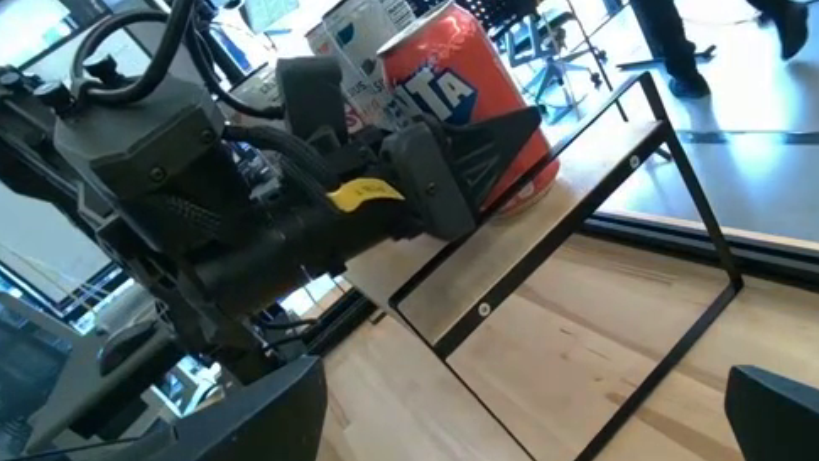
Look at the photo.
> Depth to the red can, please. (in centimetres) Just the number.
30.0
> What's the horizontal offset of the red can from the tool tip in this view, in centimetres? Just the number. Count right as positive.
-3.3
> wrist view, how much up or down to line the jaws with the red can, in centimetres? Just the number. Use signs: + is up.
+6.4
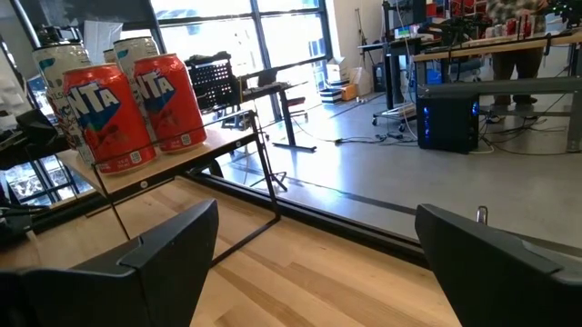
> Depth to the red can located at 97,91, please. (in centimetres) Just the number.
31.1
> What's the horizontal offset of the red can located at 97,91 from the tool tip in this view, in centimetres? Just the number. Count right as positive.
-22.2
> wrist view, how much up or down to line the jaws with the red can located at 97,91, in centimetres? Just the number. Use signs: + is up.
+2.0
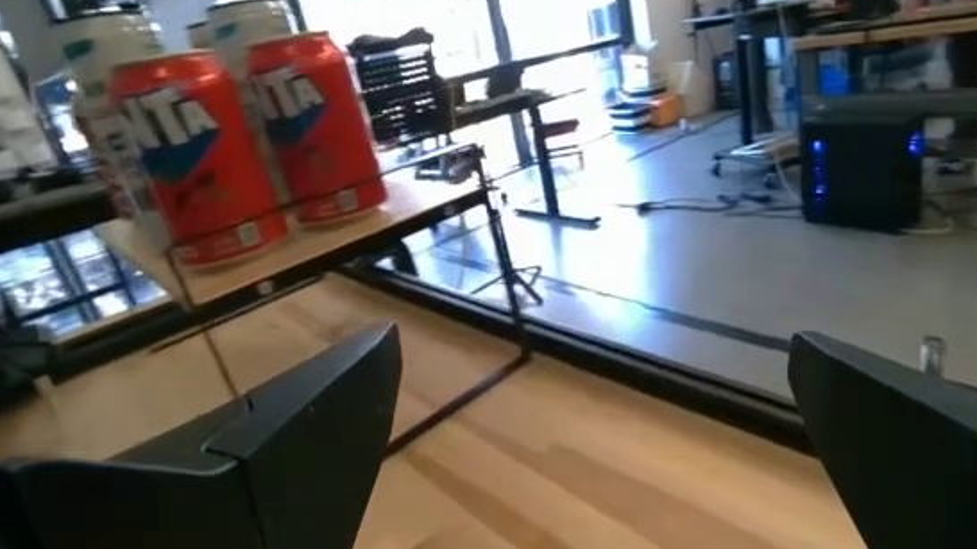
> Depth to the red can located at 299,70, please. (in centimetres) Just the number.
35.8
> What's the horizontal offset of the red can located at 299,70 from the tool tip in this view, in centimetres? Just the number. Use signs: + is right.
-16.8
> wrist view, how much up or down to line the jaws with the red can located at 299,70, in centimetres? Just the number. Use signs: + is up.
+3.7
